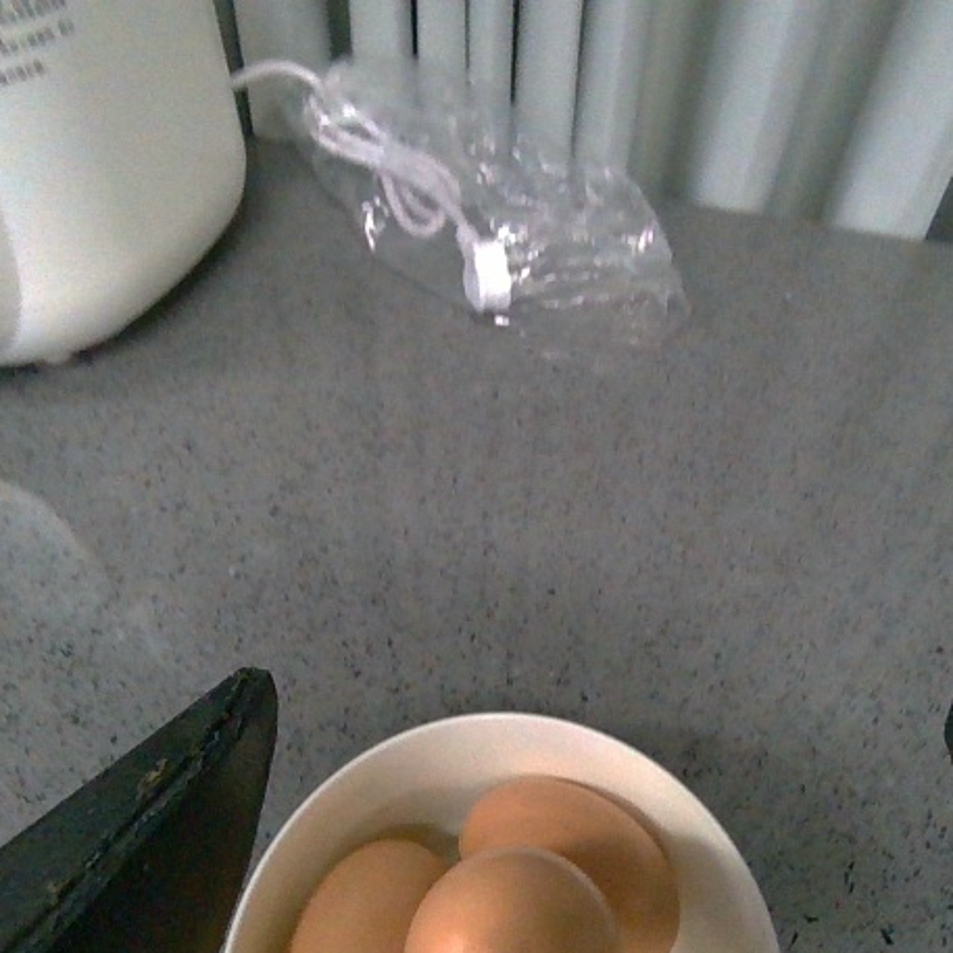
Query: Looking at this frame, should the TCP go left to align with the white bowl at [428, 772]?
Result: Yes
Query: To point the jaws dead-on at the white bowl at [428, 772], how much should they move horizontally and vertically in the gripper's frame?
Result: Left 3.3 centimeters, down 9.1 centimeters
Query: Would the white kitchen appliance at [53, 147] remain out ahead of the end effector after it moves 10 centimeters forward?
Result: Yes
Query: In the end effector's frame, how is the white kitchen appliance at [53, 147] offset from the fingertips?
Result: Left 17.5 centimeters, up 3.6 centimeters, forward 23.6 centimeters
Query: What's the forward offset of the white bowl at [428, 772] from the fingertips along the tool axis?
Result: About 7.1 centimeters
